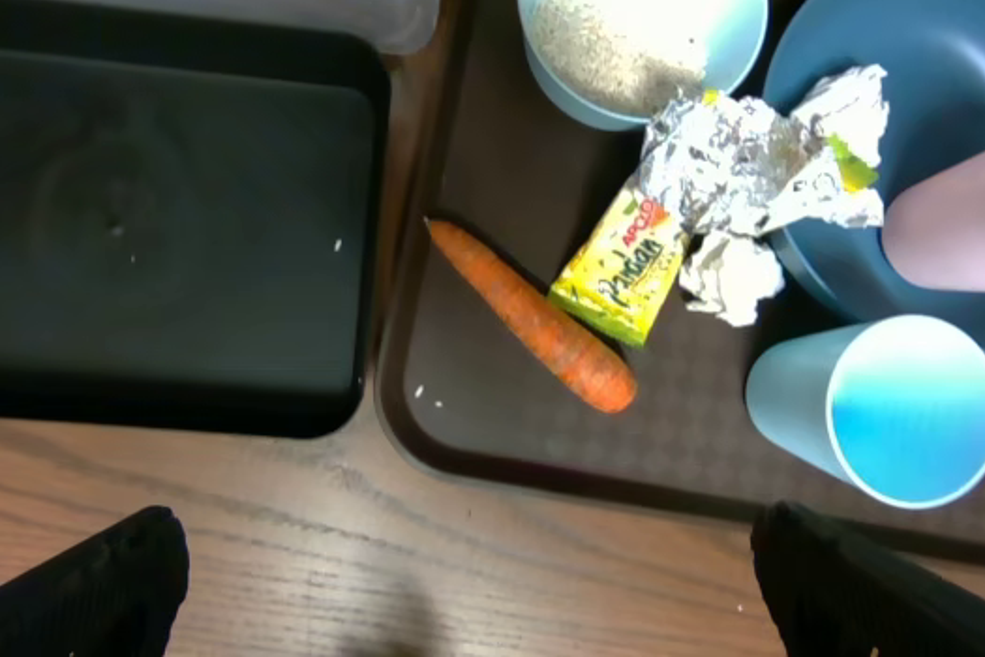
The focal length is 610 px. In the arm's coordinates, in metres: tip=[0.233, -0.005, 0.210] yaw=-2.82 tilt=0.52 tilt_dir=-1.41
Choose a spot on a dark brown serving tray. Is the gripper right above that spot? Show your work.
Dark brown serving tray: at (481, 413)
Spot straight below the gripper: (424, 411)
Error right in the image ≈ 0.029 m
Error up in the image ≈ -0.001 m
Image right, in the arm's axes = (cos(yaw), sin(yaw)) = (cos(-2.82), sin(-2.82)) = (-0.949, -0.316)
Image up, in the arm's axes = (-sin(yaw), cos(yaw)) = (0.316, -0.949)
Move = error right · image right + error up · image up = 0.029 · (-0.949, -0.316) + (-0.001) · (0.316, -0.949) = (-0.028, -0.008) m
Target = tip + move = (0.233, -0.005) + (-0.028, -0.008) = (0.205, -0.013) m
Distance to move = √((-0.028)² + (-0.008)²) = 0.029 m
Lined up (within 0.02 m)? 0.029 ≥ 0.02, so no
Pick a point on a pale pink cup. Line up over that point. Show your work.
Pale pink cup: at (972, 231)
Spot straight below the gripper: (424, 411)
Error right in the image ≈ 0.236 m
Error up in the image ≈ 0.085 m
Image right, in the arm's axes = (cos(yaw), sin(yaw)) = (cos(-2.82), sin(-2.82)) = (-0.949, -0.316)
Image up, in the arm's axes = (-sin(yaw), cos(yaw)) = (0.316, -0.949)
Move = error right · image right + error up · image up = 0.236 · (-0.949, -0.316) + 0.085 · (0.316, -0.949) = (-0.197, -0.155) m
Target = tip + move = (0.233, -0.005) + (-0.197, -0.155) = (0.036, -0.160) m
Distance to move = √((-0.197)² + (-0.155)²) = 0.251 m
Lined up before moving (within 0.02 m)? 0.251 ≥ 0.02, so no
